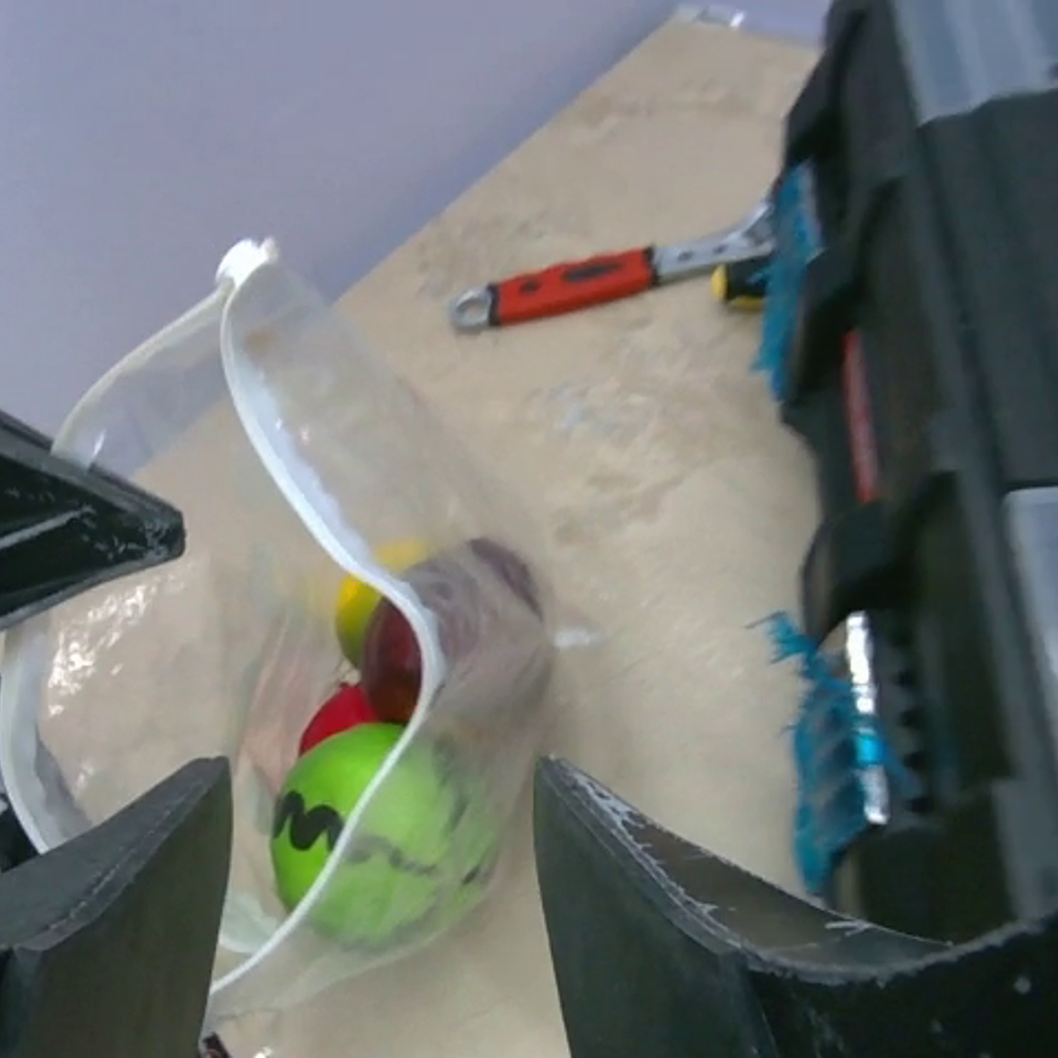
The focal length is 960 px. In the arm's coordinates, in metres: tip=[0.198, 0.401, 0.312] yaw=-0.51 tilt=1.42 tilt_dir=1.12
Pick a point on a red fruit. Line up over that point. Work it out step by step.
Red fruit: pixel (344, 710)
Where the gripper would land: (516, 942)
Offset right in the picture ≈ -0.078 m
Offset up in the picture ≈ 0.118 m
Picture right, in the arm's axes = (cos(yaw), sin(yaw)) = (cos(-0.51), sin(-0.51)) = (0.873, -0.488)
Picture up, in the arm's axes = (-sin(yaw), cos(yaw)) = (0.488, 0.873)
Move = offset right · picture right + offset up · picture up = -0.078 · (0.873, -0.488) + 0.118 · (0.488, 0.873) = (-0.011, 0.141) m
Goal = tip + move = (0.198, 0.401) + (-0.011, 0.141) = (0.187, 0.542) m
Length of the move = √((-0.011)² + 0.141²) = 0.141 m
Lined up before moving (within 0.02 m)? 0.141 ≥ 0.02, so no
